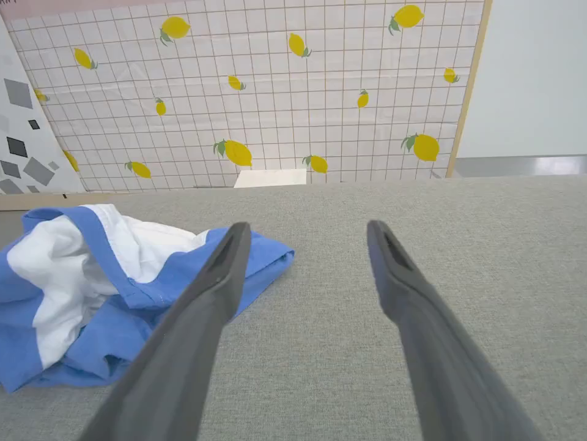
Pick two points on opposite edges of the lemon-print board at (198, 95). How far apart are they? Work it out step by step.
Real span ≈ 125.8 cm
Edges: (36, 95), (465, 95)
Apparent span = 465 - 36 = 429 px
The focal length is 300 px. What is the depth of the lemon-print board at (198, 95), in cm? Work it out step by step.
Distance from the camera = focal length * real span / apparent span = 300 * 125.8 / 429 = 88.0 cm
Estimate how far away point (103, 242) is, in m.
0.23
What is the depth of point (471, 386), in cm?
6.6
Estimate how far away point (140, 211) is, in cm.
43.7
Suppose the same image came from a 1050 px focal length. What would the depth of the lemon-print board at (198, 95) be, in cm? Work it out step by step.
Distance from the camera = focal length * real span / apparent span = 1050 * 125.8 / 429 = 307.9 cm
